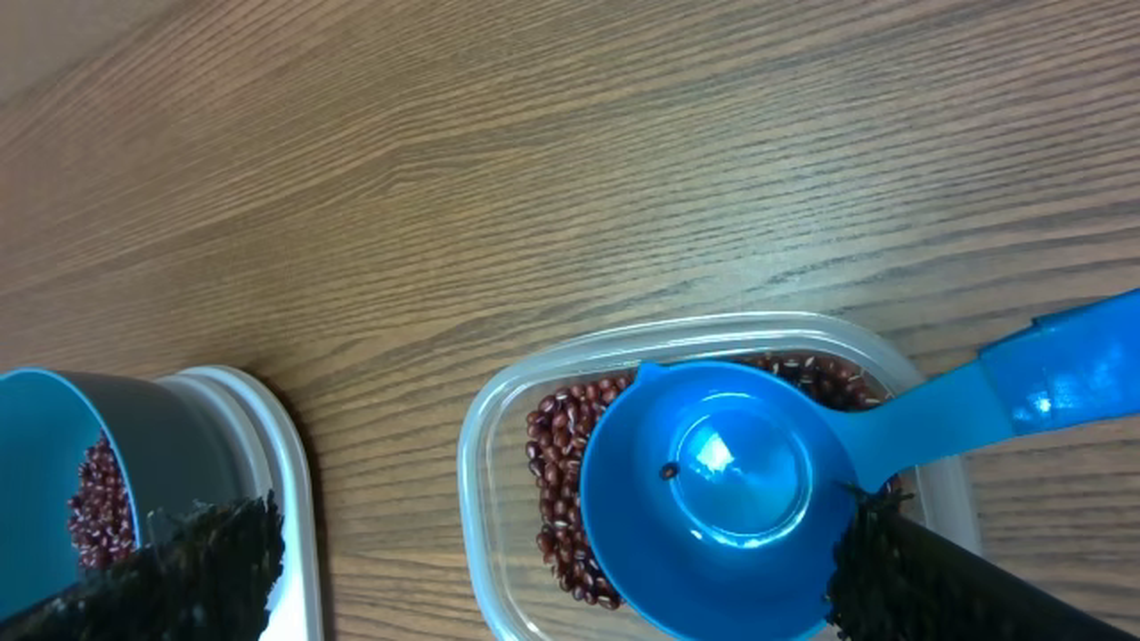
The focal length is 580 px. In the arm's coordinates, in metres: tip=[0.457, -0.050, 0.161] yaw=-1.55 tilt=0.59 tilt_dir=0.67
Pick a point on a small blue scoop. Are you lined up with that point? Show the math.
Small blue scoop: pixel (722, 465)
Spot straight below the gripper: (689, 427)
Gap right in the picture ≈ 0.011 m
Gap up in the picture ≈ -0.013 m
Picture right, in the arm's axes = (cos(yaw), sin(yaw)) = (cos(-1.55), sin(-1.55)) = (0.021, -1.000)
Picture up, in the arm's axes = (-sin(yaw), cos(yaw)) = (1.000, 0.021)
Move = gap right × picture right + gap up × picture up = 0.011 × (0.021, -1.000) + (-0.013) × (1.000, 0.021) = (-0.013, -0.011) m
Target = tip + move = (0.457, -0.050) + (-0.013, -0.011) = (0.444, -0.061) m
Length of the move = √((-0.013)² + (-0.011)²) = 0.017 m
Lined up (within 0.02 m)? 0.017 < 0.02, so yes
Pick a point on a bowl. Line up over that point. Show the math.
Bowl: pixel (608, 348)
Spot straight below the gripper: (689, 427)
Gap right in the picture ≈ -0.023 m
Gap up in the picture ≈ 0.027 m
Picture right, in the arm's axes = (cos(yaw), sin(yaw)) = (cos(-1.55), sin(-1.55)) = (0.021, -1.000)
Picture up, in the arm's axes = (-sin(yaw), cos(yaw)) = (1.000, 0.021)
Move = gap right × picture right + gap up × picture up = -0.023 × (0.021, -1.000) + 0.027 × (1.000, 0.021) = (0.027, 0.024) m
Target = tip + move = (0.457, -0.050) + (0.027, 0.024) = (0.484, -0.026) m
Length of the move = √(0.027² + 0.024²) = 0.036 m
Lined up already (within 0.02 m)? 0.036 ≥ 0.02, so no
